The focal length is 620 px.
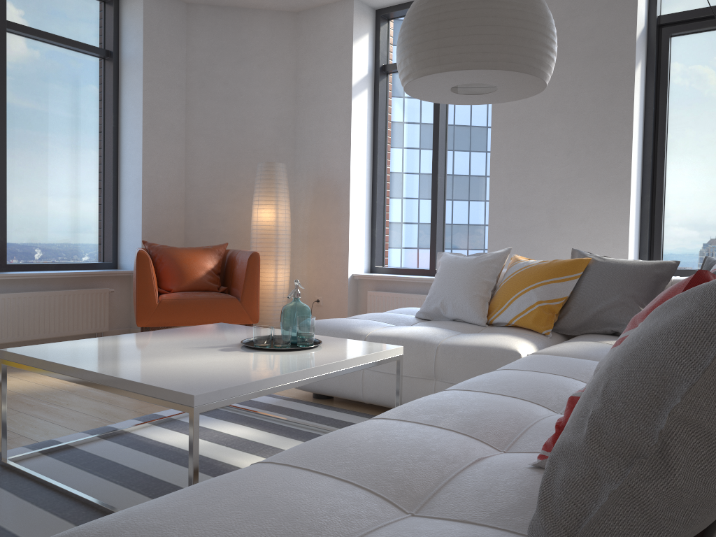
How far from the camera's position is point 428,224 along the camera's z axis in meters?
5.51

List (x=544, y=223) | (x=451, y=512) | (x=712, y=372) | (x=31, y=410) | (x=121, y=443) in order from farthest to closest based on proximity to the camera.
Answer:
(x=544, y=223)
(x=31, y=410)
(x=121, y=443)
(x=451, y=512)
(x=712, y=372)

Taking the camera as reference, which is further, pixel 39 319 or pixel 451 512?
pixel 39 319

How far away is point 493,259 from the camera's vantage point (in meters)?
3.54

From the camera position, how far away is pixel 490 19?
2.07m

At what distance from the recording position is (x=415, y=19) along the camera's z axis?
2.20 meters

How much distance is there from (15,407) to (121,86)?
10.6 feet

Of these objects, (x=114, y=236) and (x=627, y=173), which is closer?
(x=627, y=173)

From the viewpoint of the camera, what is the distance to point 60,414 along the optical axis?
3.04 m

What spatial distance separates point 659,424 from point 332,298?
4.91m

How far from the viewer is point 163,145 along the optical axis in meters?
5.44

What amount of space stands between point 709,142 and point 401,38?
2978 millimetres

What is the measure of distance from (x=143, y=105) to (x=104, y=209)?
99cm

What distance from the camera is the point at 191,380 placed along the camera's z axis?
184 cm

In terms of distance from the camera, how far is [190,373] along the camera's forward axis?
1943mm

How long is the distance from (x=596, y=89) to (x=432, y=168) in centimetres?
153

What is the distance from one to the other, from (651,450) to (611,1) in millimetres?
4229

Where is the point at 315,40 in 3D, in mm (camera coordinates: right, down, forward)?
(-383, -2069, 5619)

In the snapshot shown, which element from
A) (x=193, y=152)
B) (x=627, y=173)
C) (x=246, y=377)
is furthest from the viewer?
(x=193, y=152)

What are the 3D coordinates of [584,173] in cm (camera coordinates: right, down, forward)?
(156, -65, 428)

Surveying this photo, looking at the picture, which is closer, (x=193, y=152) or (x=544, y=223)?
(x=544, y=223)

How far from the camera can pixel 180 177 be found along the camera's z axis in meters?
5.59

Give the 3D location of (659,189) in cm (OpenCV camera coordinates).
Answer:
(213, -56, 439)
